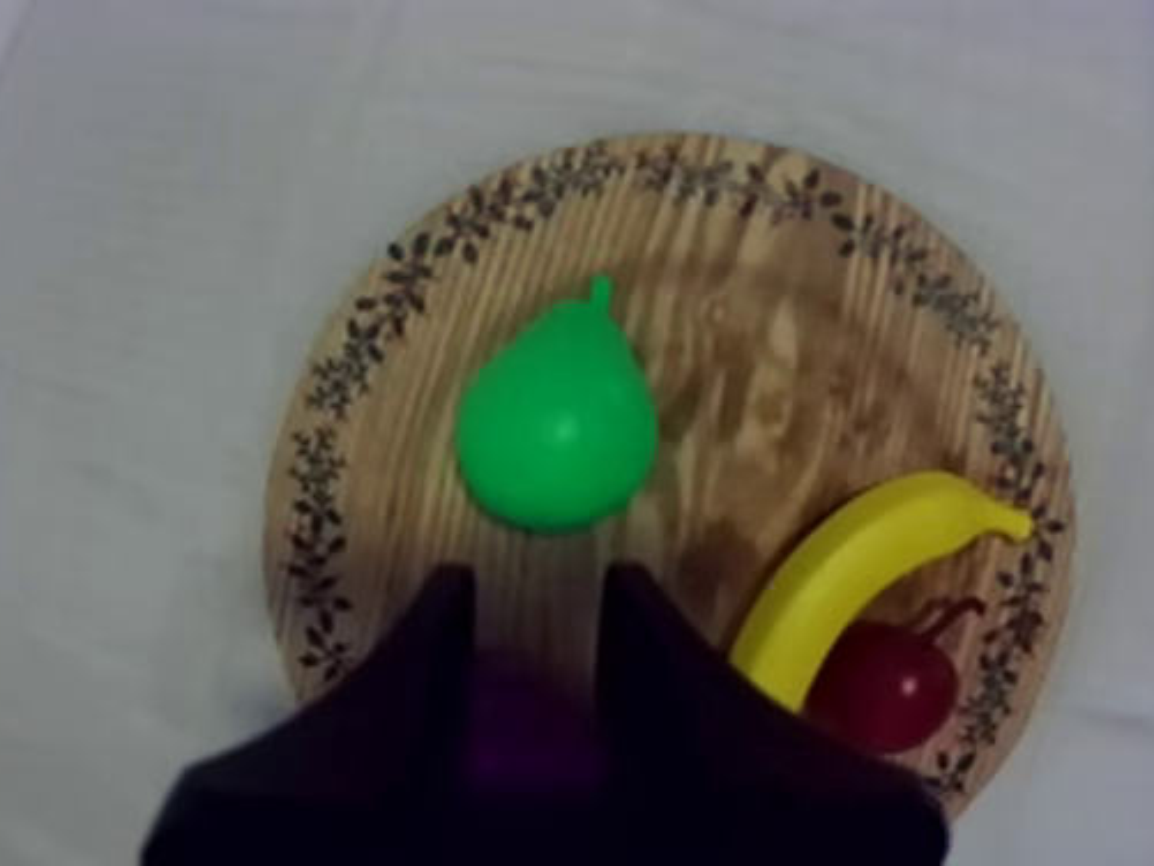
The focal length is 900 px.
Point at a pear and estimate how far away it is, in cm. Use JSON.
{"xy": [556, 413], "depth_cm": 29.0}
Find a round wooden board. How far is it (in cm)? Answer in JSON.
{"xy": [825, 335], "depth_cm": 33.9}
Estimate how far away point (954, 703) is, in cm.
32.1
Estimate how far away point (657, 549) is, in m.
0.346
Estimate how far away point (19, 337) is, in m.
0.388
